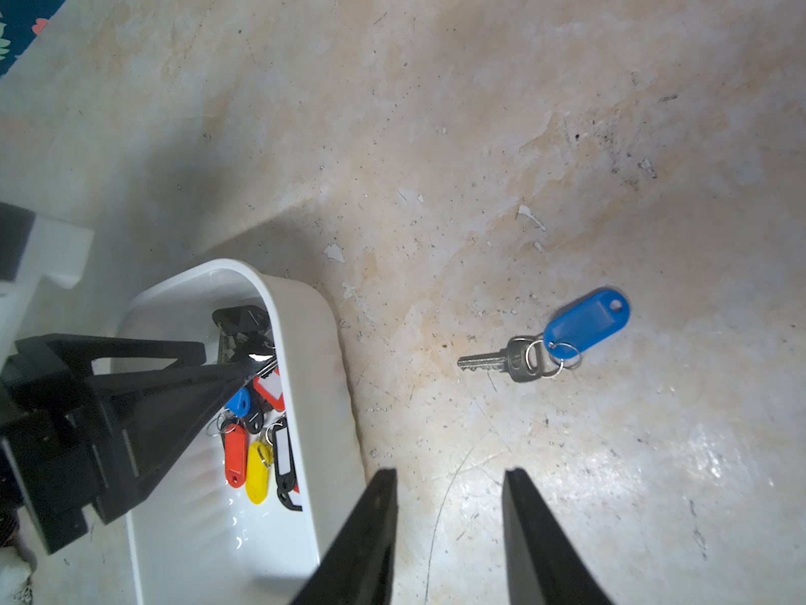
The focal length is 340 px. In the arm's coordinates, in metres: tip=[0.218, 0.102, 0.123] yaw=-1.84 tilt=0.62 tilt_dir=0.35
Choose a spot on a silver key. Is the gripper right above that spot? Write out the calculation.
Silver key: pixel (507, 360)
Spot straight below the gripper: (513, 394)
Gap right in the image ≈ -0.003 m
Gap up in the image ≈ 0.019 m
Image right, in the arm's axes = (cos(yaw), sin(yaw)) = (cos(-1.84), sin(-1.84)) = (-0.266, -0.964)
Image up, in the arm's axes = (-sin(yaw), cos(yaw)) = (0.964, -0.266)
Move = gap right × image right + gap up × image up = -0.003 × (-0.266, -0.964) + 0.019 × (0.964, -0.266) = (0.019, -0.002) m
Target = tip + move = (0.218, 0.102) + (0.019, -0.002) = (0.237, 0.100) m
Length of the move = √(0.019² + (-0.002)²) = 0.019 m
Lined up (within 0.02 m)? 0.019 < 0.02, so yes
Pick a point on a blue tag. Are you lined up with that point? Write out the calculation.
Blue tag: pixel (598, 318)
Spot straight below the gripper: (513, 394)
Gap right in the image ≈ 0.046 m
Gap up in the image ≈ 0.044 m
Image right, in the arm's axes = (cos(yaw), sin(yaw)) = (cos(-1.84), sin(-1.84)) = (-0.266, -0.964)
Image up, in the arm's axes = (-sin(yaw), cos(yaw)) = (0.964, -0.266)
Move = gap right × image right + gap up × image up = 0.046 × (-0.266, -0.964) + 0.044 × (0.964, -0.266) = (0.030, -0.056) m
Target = tip + move = (0.218, 0.102) + (0.030, -0.056) = (0.248, 0.046) m
Length of the move = √(0.030² + (-0.056)²) = 0.064 m
Lined up (within 0.02 m)? 0.064 ≥ 0.02, so no
